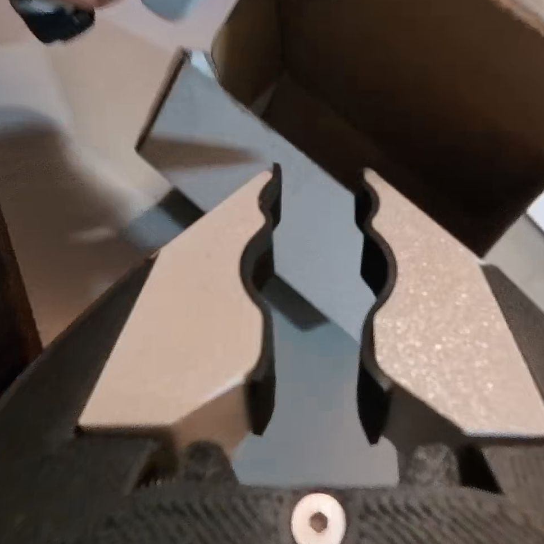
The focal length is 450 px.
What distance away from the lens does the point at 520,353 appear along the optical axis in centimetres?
7.3

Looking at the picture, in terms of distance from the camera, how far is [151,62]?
0.30 m

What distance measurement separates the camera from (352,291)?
0.19 m

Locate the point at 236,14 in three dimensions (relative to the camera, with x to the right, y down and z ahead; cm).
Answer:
(-1.4, -10.8, 17.8)

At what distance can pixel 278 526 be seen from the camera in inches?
2.13

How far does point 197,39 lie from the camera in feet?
1.12

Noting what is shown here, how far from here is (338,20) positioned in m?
0.17

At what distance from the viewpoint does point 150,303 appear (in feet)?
0.29

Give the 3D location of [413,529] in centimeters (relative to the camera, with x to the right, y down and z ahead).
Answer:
(1.6, 2.7, 5.2)

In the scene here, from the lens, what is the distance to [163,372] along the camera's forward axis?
76mm

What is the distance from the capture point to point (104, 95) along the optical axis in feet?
0.88
